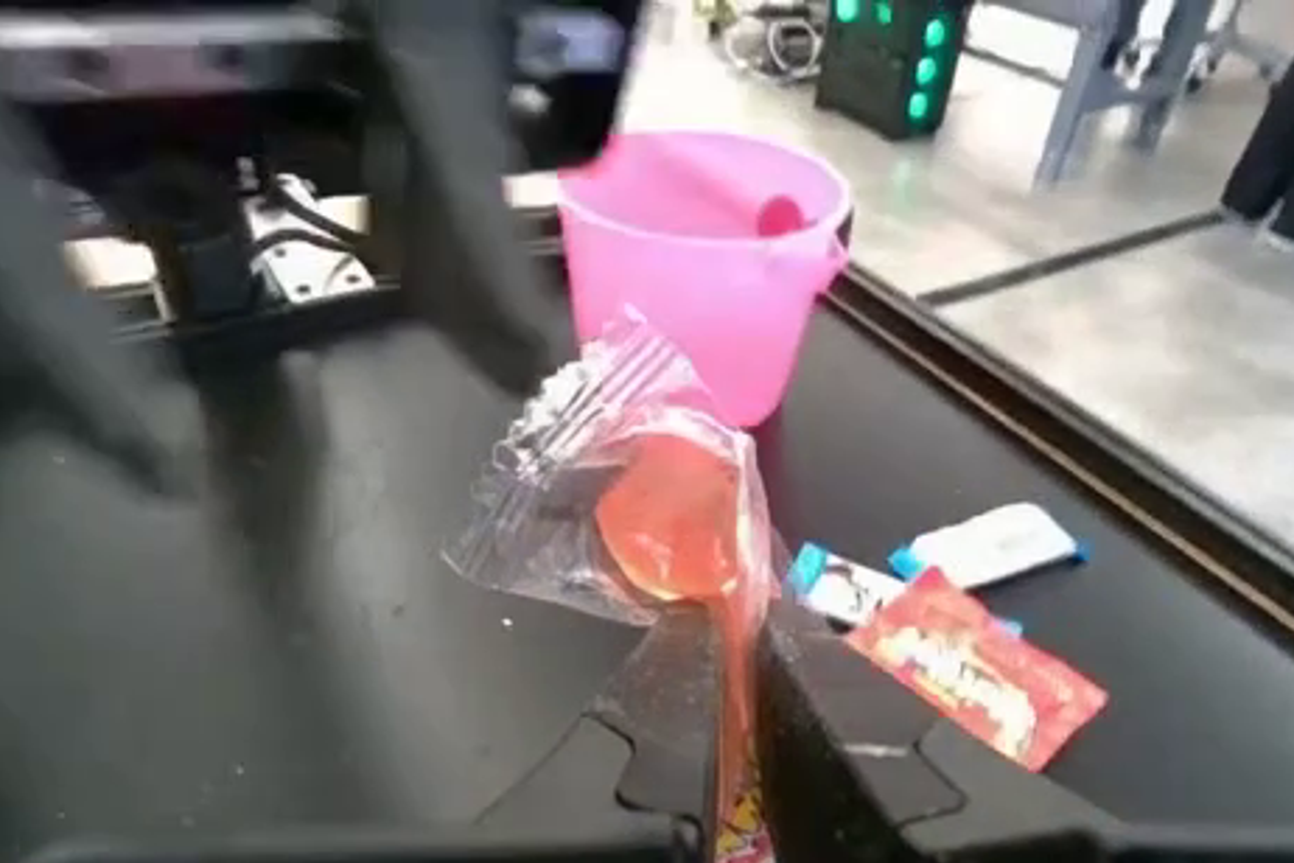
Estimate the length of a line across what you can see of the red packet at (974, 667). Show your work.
True size ≈ 8.1 cm
Edges: (889, 605), (1068, 735)
Apparent size = √((1068 − 889)² + (735 − 605)²) = 221 px
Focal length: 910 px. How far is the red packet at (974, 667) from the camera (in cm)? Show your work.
Depth = focal length × true size / apparent size = 910 × 8.1 / 221 = 33.4 cm
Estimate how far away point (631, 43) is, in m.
0.184
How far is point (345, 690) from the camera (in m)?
0.347
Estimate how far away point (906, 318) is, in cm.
55.9
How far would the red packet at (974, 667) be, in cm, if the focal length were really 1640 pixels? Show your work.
Depth = focal length × true size / apparent size = 1640 × 8.1 / 221 = 60.1 cm
